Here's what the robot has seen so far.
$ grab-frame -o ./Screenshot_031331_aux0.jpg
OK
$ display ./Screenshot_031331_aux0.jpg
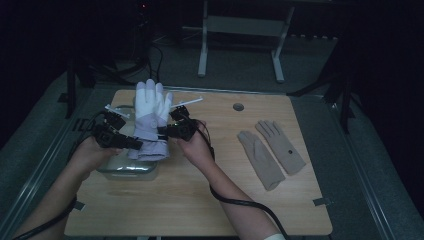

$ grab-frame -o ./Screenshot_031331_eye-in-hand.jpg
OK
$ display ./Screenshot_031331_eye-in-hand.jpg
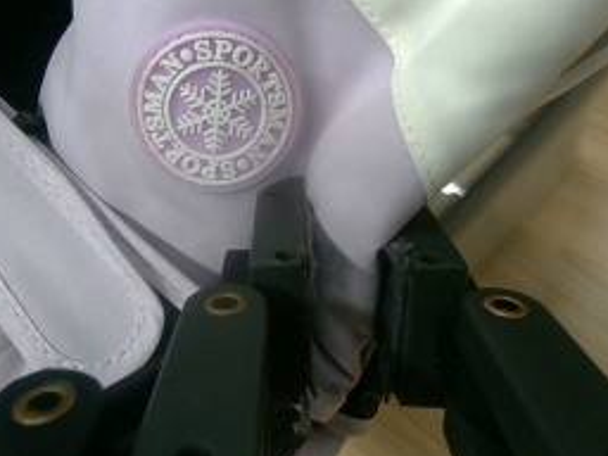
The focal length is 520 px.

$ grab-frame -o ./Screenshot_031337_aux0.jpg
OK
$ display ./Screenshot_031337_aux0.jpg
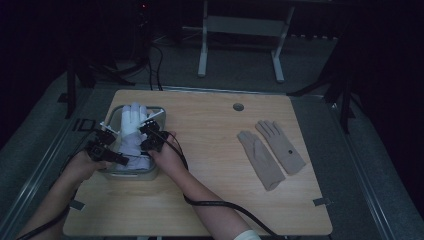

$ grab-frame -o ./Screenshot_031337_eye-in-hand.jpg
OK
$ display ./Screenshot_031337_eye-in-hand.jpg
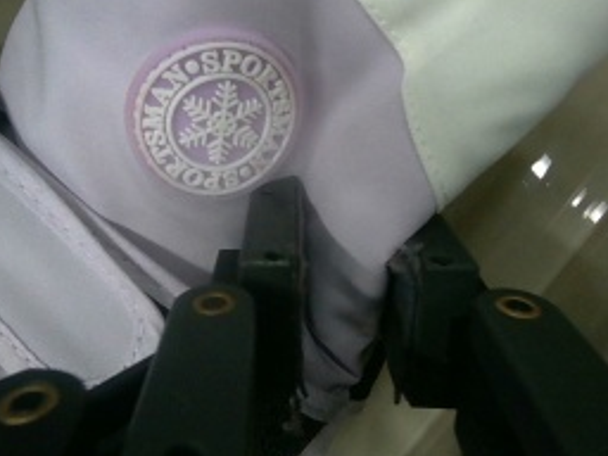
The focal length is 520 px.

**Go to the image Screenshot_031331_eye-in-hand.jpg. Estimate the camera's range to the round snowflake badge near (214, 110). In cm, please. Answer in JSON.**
{"estimate_cm": 8.7}

